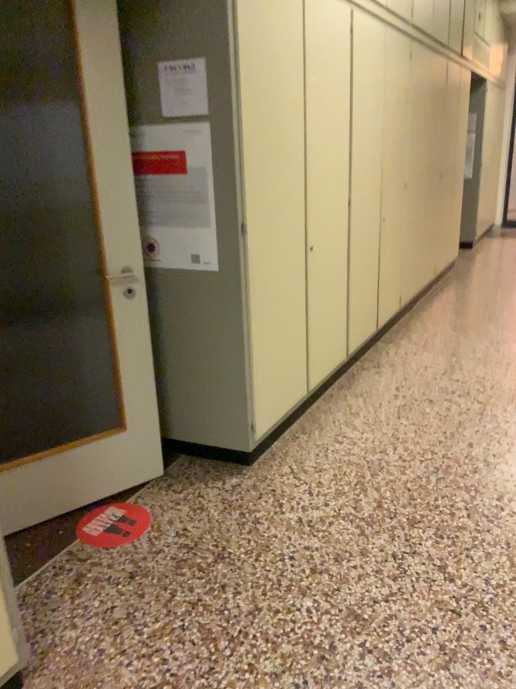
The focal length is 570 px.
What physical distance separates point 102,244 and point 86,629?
1355 mm

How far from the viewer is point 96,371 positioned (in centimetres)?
287

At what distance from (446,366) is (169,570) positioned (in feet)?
7.95

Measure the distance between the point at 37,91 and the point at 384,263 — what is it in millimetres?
2671

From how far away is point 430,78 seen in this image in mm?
4824

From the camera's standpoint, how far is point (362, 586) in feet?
6.46

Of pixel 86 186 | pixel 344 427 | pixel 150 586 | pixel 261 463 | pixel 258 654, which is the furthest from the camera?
pixel 344 427

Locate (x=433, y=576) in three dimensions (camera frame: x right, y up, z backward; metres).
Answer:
(0.61, -0.83, -2.01)

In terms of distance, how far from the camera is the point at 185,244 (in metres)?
2.46

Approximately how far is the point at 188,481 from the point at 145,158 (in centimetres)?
144

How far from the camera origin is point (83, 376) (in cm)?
288

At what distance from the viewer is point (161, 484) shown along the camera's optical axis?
104 inches

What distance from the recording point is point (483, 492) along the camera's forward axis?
2449 mm

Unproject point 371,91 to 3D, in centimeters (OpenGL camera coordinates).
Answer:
(72, 154, -362)

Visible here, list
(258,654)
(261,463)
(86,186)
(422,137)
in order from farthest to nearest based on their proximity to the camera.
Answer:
(422,137), (261,463), (86,186), (258,654)

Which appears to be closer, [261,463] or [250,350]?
[250,350]

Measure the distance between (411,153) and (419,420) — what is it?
2.48 metres

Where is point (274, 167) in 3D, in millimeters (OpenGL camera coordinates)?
(77, 756, -2559)

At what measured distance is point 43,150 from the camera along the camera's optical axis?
8.28ft

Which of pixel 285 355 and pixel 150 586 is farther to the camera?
pixel 285 355

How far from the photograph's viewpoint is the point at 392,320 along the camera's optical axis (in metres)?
4.75

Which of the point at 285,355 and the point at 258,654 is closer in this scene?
the point at 258,654

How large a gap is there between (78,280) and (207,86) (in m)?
1.05
